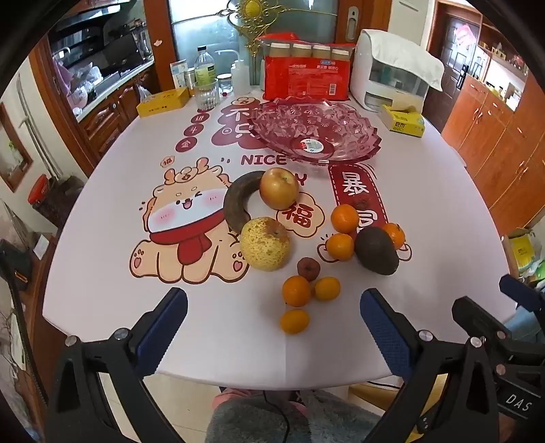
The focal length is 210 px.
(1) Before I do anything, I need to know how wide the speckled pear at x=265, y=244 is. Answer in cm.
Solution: 6.4 centimetres.
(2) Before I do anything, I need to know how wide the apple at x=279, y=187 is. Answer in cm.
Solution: 6.2 centimetres.
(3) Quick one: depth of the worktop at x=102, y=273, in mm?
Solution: 278 millimetres.
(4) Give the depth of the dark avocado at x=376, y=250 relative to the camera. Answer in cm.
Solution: 25.5 centimetres.
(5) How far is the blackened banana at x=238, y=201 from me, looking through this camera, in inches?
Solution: 12.7 inches.
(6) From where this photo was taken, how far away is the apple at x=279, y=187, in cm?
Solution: 30.2 centimetres.
